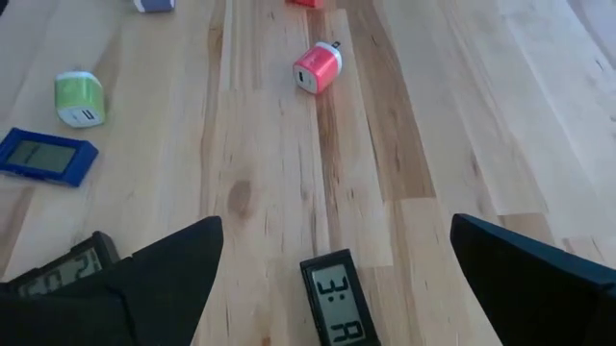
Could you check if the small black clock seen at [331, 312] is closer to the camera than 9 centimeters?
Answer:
No
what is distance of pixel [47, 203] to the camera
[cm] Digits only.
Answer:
23.2
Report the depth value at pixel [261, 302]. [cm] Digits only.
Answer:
20.7
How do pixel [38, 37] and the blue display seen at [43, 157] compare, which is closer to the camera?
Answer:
blue display seen at [43, 157]
